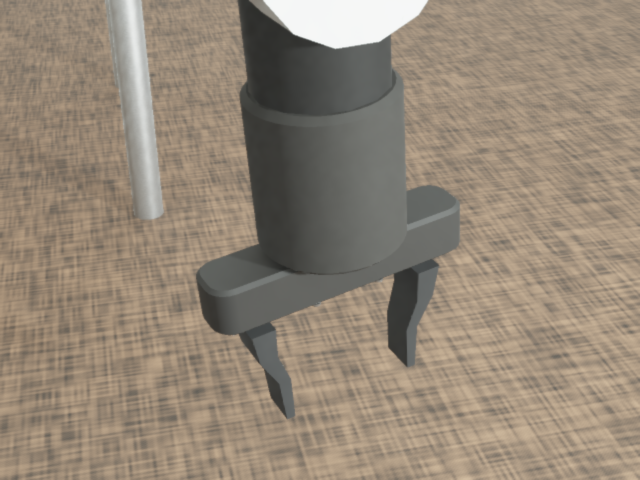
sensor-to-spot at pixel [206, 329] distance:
30.4 in.
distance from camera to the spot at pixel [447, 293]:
32.0 in.
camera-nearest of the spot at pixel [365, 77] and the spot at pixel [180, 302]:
The spot at pixel [365, 77].
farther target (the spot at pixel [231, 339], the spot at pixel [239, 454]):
The spot at pixel [231, 339].
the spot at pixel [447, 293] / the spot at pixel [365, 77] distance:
17.4 in.
